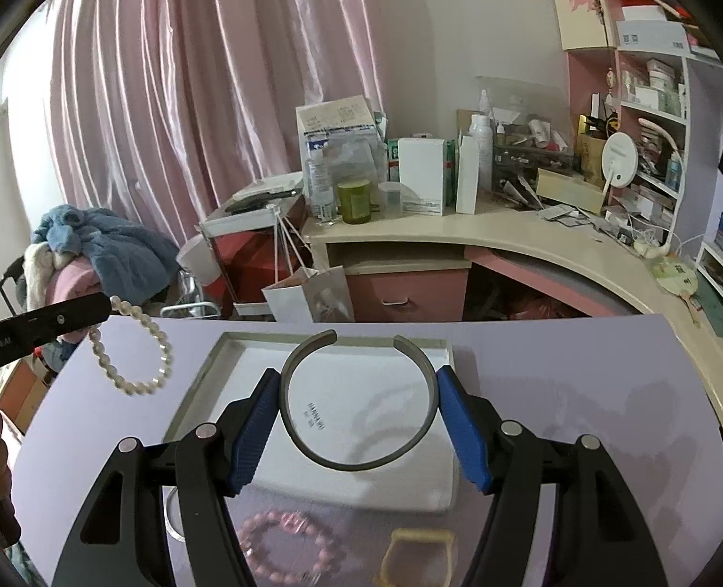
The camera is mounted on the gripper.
Tell me the distance between the camera and the point at (506, 424). 2.9 in
Tell me the distance between the camera and the point at (549, 171). 25.6 in
Tell me the distance between the camera and the point at (321, 228). 26.5 in
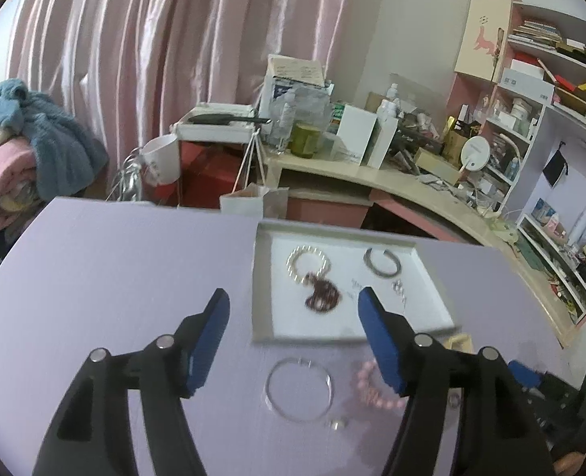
Tell me the distance between the camera and the point at (207, 391). 7.6 in
Tell me the distance between the camera and the point at (358, 41). 30.3 in
Tell me the distance between the camera and the point at (180, 303). 10.3 in
